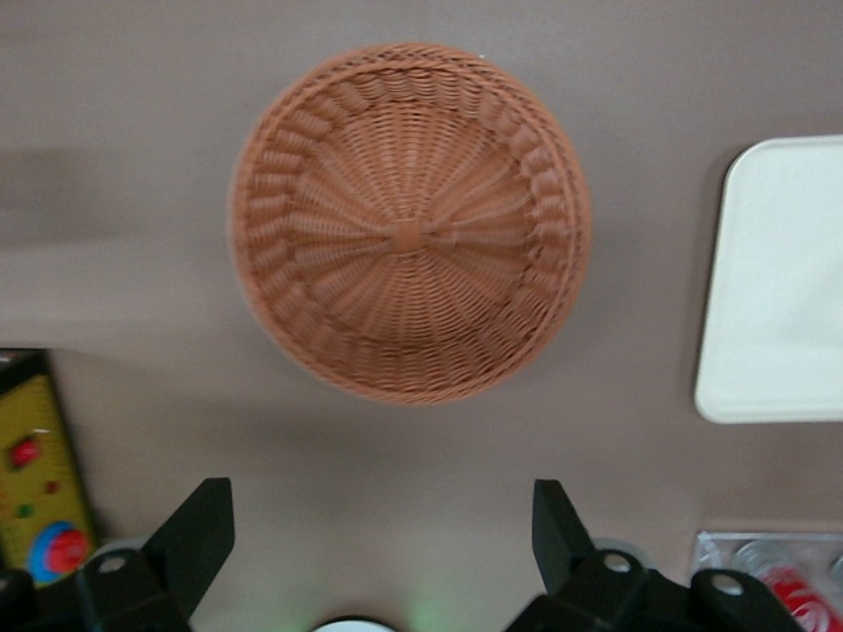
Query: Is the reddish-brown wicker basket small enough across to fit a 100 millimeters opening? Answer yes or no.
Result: No
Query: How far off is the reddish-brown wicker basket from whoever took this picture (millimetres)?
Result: It's about 447 millimeters away.
